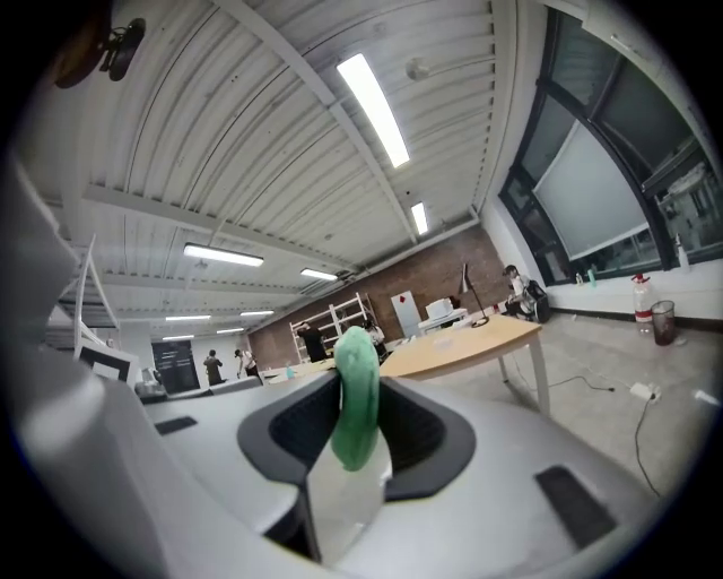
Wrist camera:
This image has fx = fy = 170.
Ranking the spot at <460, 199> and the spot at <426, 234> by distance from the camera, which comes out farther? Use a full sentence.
Measured from the camera, the farther of the spot at <460, 199> and the spot at <426, 234> is the spot at <426, 234>.
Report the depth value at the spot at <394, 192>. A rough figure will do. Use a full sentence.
From the lens, the spot at <394, 192> is about 2.6 m away.
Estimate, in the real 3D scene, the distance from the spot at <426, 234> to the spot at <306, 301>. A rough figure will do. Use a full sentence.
Measured in 3D, the distance from the spot at <426, 234> to the spot at <306, 301> is 4.3 m.
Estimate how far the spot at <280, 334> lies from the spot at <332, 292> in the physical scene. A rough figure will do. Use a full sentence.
The direct distance between the spot at <332, 292> and the spot at <280, 334> works out to 2.5 m.
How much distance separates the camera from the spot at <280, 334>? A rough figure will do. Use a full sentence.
By my estimate, the spot at <280, 334> is 5.7 m from the camera.
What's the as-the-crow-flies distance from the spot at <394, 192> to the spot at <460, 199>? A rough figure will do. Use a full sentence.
The direct distance between the spot at <394, 192> and the spot at <460, 199> works out to 1.9 m.
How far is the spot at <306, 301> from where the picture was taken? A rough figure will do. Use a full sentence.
The z-distance from the camera to the spot at <306, 301> is 5.6 m.
